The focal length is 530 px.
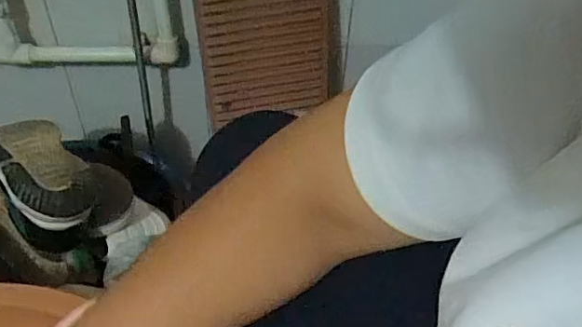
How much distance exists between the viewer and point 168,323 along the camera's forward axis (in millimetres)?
311

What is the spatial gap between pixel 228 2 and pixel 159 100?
0.894ft

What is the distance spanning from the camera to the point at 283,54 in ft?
2.746

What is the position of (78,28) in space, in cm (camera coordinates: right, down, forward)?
(-37.2, -23.5, 90.5)

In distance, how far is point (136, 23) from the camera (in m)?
0.856

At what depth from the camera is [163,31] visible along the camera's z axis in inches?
34.77

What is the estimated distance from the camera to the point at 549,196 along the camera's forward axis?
20.5 cm

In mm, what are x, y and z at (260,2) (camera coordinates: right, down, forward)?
(-47, -232, 778)

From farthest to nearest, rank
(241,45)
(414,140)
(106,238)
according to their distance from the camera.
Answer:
1. (241,45)
2. (106,238)
3. (414,140)

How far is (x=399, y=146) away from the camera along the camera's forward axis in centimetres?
25.8

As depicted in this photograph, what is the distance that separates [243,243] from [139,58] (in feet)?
2.165

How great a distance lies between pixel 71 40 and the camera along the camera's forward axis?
0.915 meters

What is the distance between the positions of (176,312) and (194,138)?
0.739 meters

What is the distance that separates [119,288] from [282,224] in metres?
0.110

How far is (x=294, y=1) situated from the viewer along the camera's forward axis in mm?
790

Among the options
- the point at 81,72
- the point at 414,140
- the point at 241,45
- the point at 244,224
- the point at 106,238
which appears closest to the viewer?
the point at 414,140

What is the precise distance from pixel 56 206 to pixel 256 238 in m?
0.363

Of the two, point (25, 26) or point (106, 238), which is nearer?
point (106, 238)

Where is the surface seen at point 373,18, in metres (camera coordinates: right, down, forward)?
(0.127, -0.229, 0.868)

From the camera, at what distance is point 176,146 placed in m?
1.022

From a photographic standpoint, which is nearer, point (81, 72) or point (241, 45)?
point (241, 45)

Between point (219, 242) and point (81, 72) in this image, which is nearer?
point (219, 242)

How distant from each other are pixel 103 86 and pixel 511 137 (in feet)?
2.825
